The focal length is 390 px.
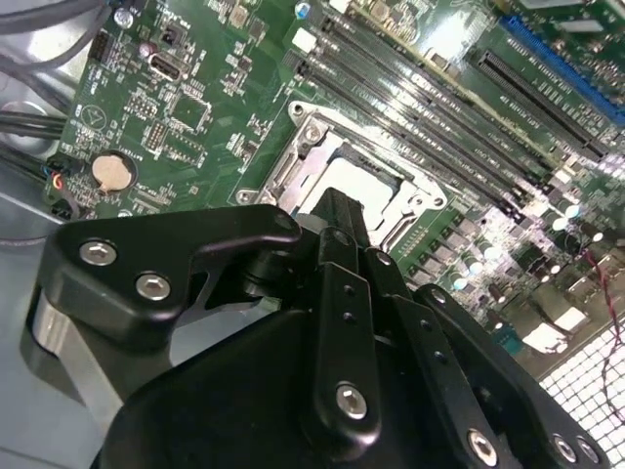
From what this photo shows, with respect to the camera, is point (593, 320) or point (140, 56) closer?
point (140, 56)

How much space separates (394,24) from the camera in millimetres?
179

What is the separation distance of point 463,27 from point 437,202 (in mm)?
91

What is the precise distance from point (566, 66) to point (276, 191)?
154 millimetres

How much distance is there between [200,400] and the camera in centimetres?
6.0

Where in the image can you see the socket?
(342, 171)

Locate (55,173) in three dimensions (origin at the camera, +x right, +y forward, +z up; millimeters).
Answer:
(-128, 192, 30)

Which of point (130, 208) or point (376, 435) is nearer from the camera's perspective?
point (376, 435)

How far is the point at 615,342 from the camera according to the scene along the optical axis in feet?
0.702

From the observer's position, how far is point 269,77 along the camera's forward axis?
0.622 feet

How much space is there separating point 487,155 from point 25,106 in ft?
0.831

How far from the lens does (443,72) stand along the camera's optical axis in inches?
7.44

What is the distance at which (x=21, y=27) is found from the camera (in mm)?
128

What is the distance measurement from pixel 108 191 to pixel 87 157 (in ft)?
0.069

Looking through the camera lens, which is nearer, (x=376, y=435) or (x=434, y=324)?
(x=376, y=435)

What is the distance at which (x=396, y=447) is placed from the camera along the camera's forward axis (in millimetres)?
66

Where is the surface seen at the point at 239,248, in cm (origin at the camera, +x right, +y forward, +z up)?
(-1.8, 9.6, -0.4)

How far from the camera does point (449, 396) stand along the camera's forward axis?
0.239 ft
